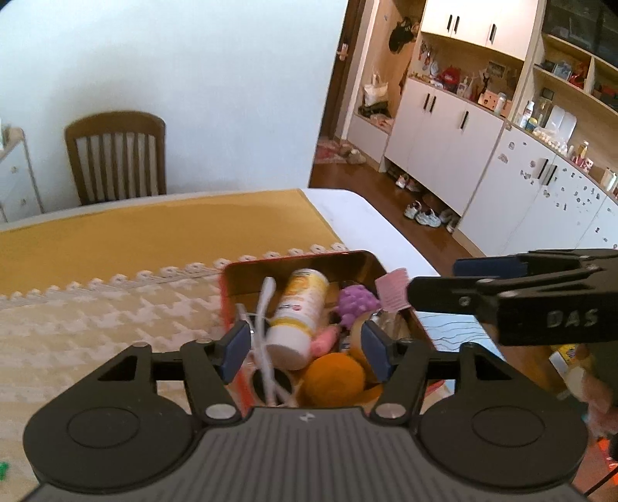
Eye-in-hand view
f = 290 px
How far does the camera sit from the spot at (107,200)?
37.4 in.
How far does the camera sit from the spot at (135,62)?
27.8 in.
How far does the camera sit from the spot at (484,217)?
67.4 in.
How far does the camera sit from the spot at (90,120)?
28.5 in.
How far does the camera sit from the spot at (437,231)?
79.8 in.
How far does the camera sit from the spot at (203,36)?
29.7 in.
